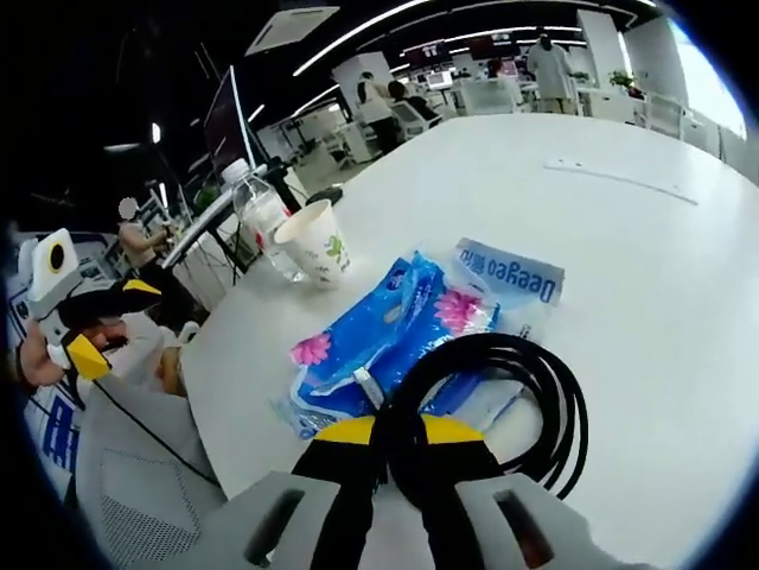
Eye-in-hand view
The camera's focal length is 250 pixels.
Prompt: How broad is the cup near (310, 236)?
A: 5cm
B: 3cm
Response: A

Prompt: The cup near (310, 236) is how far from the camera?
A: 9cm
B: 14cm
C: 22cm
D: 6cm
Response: C

